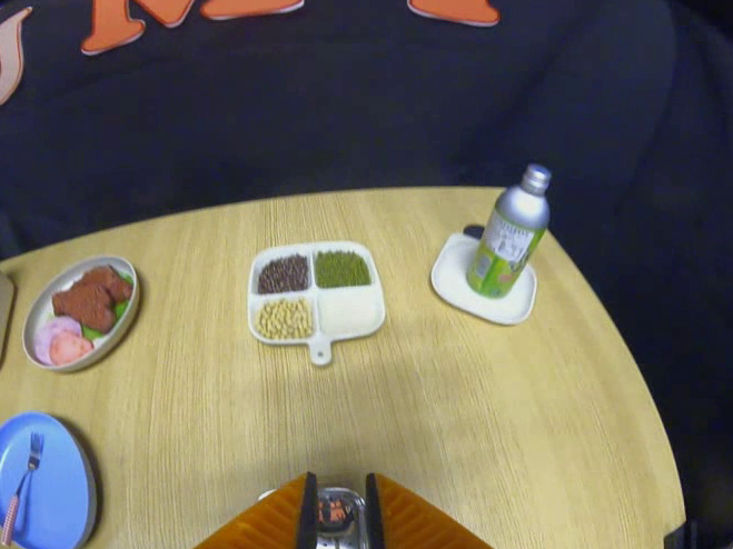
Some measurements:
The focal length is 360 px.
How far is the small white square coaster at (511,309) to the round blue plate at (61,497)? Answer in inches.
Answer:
roughly 23.2 inches
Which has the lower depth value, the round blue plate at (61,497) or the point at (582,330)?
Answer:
the round blue plate at (61,497)
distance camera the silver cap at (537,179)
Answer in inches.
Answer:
roughly 12.1 inches
